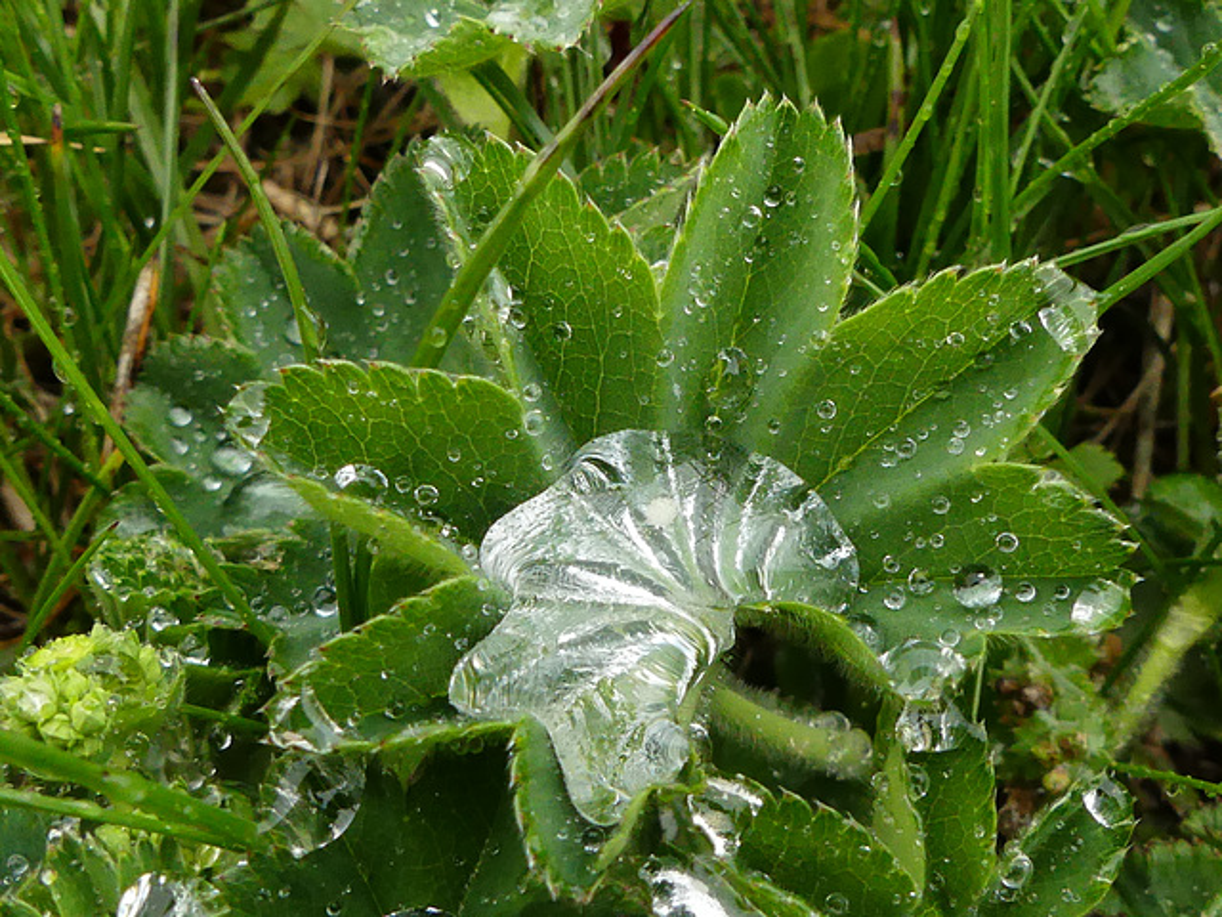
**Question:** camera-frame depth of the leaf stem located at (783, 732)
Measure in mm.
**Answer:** 143 mm

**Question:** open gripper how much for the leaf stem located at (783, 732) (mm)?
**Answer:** 3 mm

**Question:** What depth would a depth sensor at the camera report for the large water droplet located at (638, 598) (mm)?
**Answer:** 133 mm

